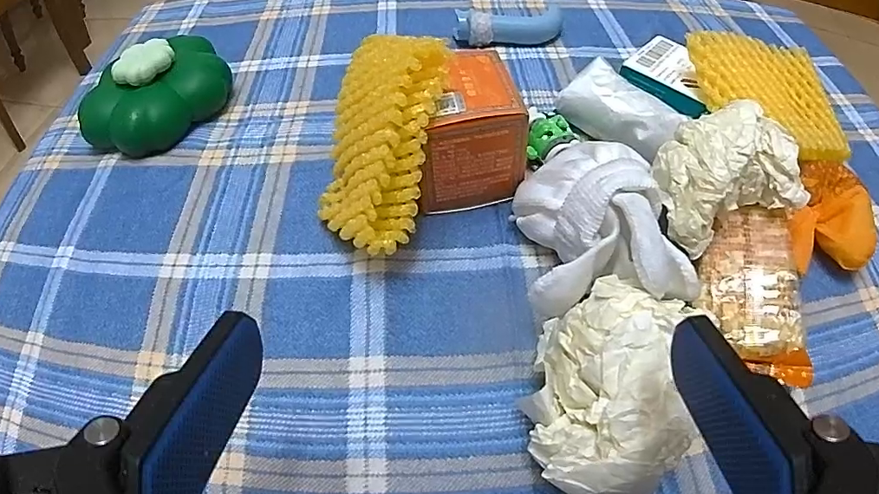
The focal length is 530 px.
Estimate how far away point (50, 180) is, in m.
0.229
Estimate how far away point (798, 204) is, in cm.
18.4
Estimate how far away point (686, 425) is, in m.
0.122
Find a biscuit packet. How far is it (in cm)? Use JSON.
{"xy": [754, 290], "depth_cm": 17.0}
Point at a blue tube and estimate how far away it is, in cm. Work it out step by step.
Location: (511, 26)
Endpoints: (456, 28), (562, 27)
Apparent size = √((562 − 456)² + (28 − 27)²) = 106 px
Actual size ≈ 6.7 cm
Distance from the camera = focal length × actual size / apparent size = 530 × 6.7 / 106 = 33.5 cm
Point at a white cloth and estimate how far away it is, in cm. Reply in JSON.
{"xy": [598, 212], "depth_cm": 17.3}
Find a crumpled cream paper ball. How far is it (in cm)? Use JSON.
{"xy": [607, 407], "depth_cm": 12.8}
